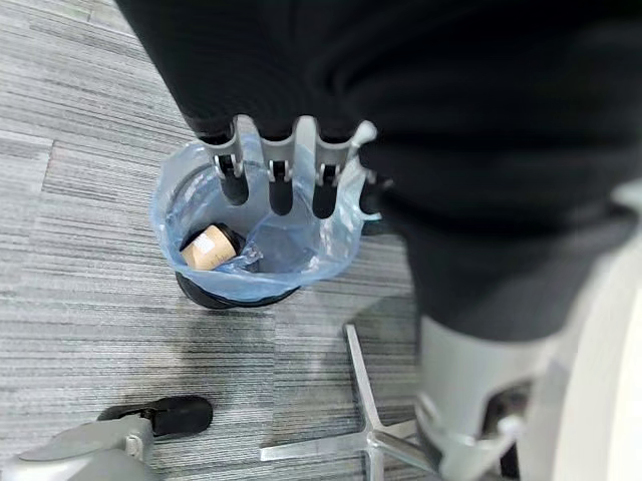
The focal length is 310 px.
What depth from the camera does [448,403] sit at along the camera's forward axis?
2.95 inches

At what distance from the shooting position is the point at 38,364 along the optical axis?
0.490 meters

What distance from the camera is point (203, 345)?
0.584 metres

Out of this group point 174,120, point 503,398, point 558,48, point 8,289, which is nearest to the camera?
point 558,48

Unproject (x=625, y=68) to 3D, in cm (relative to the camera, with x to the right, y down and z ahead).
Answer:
(3.7, -2.4, 3.8)

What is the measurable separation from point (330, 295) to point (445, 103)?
648mm

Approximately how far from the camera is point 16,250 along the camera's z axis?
508 mm

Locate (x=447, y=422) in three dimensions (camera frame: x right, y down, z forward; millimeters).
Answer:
(30, 41, 79)

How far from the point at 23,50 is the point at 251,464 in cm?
87.4

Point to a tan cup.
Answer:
(208, 247)

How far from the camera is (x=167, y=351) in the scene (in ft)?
1.837

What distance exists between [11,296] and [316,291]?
0.513 metres

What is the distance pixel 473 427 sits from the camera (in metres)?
0.075

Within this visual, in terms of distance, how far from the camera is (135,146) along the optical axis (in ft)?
1.970

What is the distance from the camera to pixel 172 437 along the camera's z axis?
1.767 ft

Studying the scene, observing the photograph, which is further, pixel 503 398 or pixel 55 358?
pixel 55 358

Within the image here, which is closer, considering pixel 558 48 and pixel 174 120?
pixel 558 48

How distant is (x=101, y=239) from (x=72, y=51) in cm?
37.9
